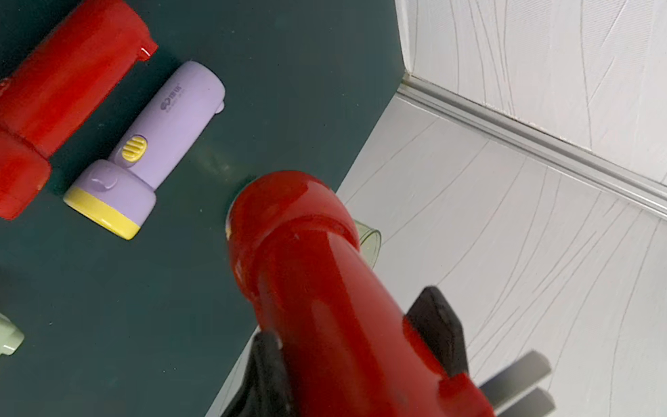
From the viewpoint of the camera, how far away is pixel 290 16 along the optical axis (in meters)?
0.428

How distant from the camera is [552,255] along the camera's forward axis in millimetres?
626

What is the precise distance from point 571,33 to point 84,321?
53.4cm

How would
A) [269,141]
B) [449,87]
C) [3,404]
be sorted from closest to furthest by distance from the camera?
1. [3,404]
2. [269,141]
3. [449,87]

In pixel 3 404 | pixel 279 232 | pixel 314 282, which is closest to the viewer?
pixel 314 282

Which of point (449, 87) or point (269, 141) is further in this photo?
point (449, 87)

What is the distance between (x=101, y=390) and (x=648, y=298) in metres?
0.653

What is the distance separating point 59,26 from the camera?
0.262 metres

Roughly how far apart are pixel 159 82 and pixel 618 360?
61.3cm

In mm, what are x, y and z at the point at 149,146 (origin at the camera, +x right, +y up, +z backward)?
(-115, 37, -315)

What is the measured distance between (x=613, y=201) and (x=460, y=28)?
334mm

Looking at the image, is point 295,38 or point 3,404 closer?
point 3,404

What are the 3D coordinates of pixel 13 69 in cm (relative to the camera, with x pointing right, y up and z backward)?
(-16.2, 6.8, -26.4)

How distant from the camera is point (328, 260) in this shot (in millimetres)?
123

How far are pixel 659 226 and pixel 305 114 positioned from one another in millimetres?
527

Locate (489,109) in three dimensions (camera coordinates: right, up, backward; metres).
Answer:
(0.251, 0.148, -0.696)

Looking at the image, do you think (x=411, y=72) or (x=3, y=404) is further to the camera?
(x=411, y=72)

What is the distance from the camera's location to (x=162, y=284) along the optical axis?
43.9 centimetres

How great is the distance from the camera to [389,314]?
0.105 meters

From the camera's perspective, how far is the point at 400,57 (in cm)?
67.7

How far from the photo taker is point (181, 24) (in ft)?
1.097

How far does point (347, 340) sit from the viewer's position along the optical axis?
98 millimetres

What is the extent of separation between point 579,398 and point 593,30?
43.1 centimetres
